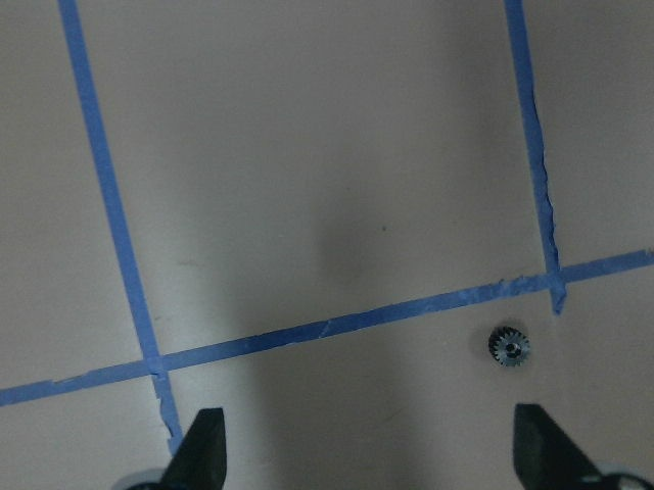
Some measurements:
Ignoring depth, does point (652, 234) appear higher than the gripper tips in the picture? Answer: yes
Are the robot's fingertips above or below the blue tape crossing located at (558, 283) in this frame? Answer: below
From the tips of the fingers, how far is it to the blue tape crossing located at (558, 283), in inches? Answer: 6.9
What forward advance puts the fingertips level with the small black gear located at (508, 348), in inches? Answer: 4.7
